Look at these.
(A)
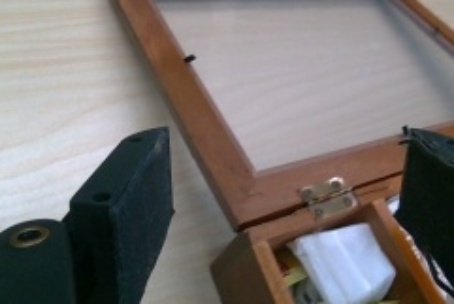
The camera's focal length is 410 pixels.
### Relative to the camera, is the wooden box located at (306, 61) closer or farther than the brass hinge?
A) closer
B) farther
B) farther

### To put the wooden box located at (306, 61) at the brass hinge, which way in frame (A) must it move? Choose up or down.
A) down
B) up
A) down

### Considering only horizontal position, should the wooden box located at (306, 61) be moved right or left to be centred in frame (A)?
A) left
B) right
A) left

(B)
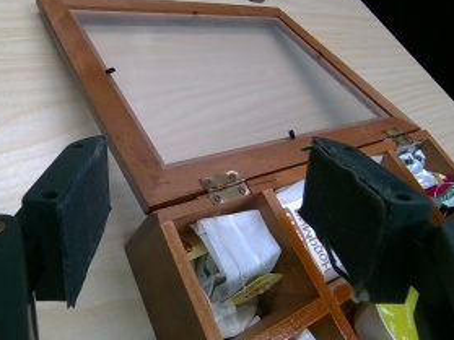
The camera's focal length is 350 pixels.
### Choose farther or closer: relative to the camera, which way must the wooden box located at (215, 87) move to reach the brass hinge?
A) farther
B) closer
B) closer

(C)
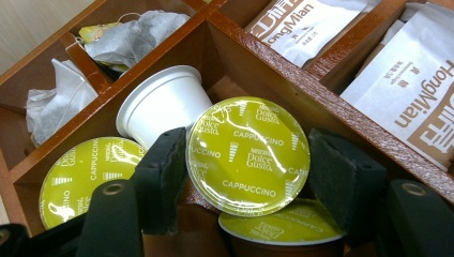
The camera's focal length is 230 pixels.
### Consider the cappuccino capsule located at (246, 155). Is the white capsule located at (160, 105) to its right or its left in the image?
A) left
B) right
A) left

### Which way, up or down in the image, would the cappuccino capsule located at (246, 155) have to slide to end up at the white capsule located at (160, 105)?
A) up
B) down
A) up

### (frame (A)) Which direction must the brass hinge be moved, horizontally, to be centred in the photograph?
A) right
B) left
B) left

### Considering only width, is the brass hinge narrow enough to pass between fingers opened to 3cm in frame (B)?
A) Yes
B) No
A) Yes

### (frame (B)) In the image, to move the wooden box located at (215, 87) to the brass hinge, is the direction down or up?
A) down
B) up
A) down

